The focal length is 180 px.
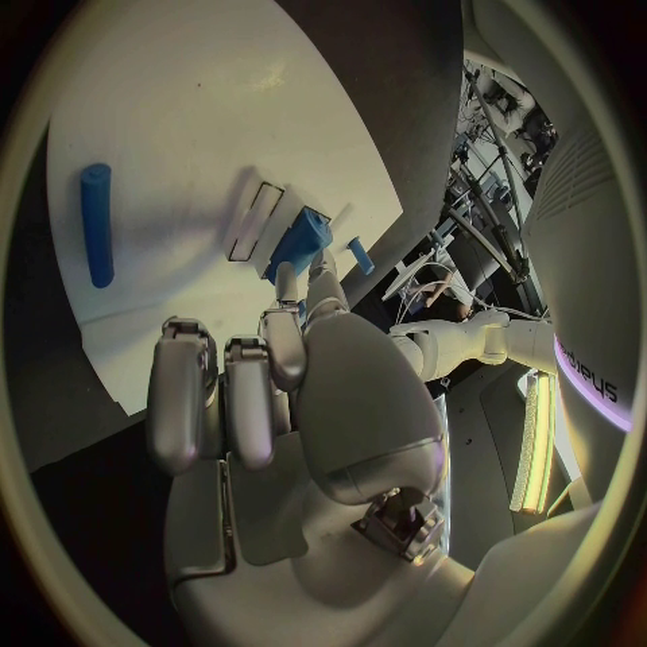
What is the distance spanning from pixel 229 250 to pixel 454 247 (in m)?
1.614

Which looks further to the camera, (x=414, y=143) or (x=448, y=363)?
(x=448, y=363)

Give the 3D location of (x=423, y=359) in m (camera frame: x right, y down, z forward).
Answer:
(0.221, 0.061, 0.340)

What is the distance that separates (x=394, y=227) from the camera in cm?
32.7

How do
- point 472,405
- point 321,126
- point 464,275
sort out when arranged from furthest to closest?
point 472,405, point 464,275, point 321,126

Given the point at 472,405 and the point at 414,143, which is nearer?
the point at 414,143

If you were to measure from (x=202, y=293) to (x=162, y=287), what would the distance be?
0.040m

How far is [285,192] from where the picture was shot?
10.4 cm

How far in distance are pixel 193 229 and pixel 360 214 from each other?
0.610 feet

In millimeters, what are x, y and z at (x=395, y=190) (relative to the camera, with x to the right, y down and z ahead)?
(109, -150, 217)

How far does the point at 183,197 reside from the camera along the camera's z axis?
74 millimetres

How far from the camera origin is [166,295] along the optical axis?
112 millimetres

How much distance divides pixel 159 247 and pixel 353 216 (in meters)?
0.195

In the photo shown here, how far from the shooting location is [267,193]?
0.320 feet

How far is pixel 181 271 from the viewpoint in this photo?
10.9cm

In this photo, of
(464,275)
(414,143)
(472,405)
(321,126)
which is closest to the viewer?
(321,126)

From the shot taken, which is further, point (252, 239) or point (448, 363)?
point (448, 363)

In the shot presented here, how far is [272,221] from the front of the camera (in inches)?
4.65

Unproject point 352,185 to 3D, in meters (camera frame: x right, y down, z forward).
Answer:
(0.033, -0.109, 0.157)

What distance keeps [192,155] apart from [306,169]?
78 millimetres

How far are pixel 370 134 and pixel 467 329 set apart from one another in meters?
0.449

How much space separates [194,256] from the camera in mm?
109

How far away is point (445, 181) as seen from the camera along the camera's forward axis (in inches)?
11.41
